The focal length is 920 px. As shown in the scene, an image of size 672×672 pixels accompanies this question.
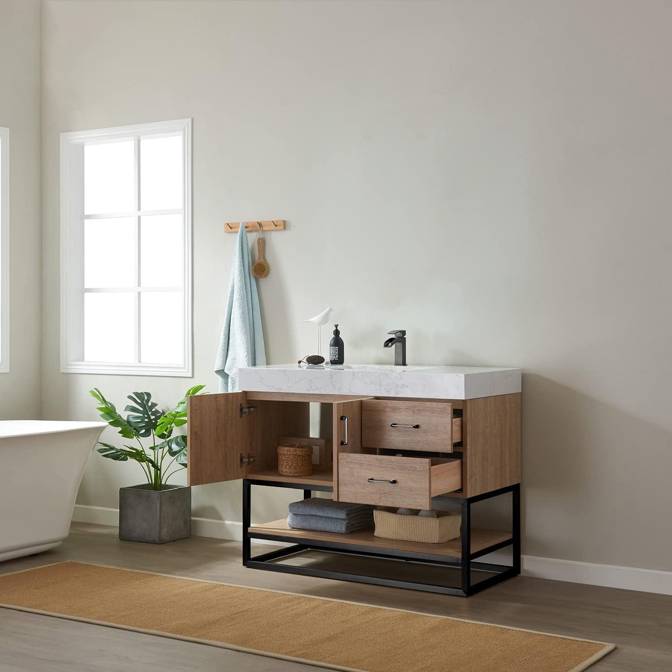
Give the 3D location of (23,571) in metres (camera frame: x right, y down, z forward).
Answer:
(-1.34, 1.01, 3.93)

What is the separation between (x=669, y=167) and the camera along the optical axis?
3.55 m

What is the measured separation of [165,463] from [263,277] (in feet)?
3.74

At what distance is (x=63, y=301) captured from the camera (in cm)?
515

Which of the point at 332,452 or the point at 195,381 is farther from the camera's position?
the point at 195,381

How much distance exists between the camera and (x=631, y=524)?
3.65 m

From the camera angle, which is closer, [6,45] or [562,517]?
[562,517]

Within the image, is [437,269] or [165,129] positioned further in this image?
[165,129]

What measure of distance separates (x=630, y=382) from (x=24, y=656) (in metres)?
2.42

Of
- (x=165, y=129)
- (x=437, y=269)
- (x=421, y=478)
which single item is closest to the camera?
(x=421, y=478)

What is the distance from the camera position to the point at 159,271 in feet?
20.6

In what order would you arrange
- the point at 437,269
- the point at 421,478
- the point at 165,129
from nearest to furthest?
the point at 421,478, the point at 437,269, the point at 165,129

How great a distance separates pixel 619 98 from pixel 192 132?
2134 mm

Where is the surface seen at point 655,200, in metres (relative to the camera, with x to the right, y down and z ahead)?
(1.25, -0.53, 3.58)

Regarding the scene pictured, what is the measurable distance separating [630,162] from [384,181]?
1089 millimetres

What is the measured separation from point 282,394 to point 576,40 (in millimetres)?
1893

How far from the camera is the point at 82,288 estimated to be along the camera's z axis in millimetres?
5199

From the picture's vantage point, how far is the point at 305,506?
389 cm

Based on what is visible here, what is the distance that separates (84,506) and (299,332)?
1.67 m

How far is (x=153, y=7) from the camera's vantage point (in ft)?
15.8

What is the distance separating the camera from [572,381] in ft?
12.3

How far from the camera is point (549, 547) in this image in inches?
150

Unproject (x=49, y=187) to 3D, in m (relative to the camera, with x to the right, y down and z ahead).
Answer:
(-1.63, -0.85, 5.20)
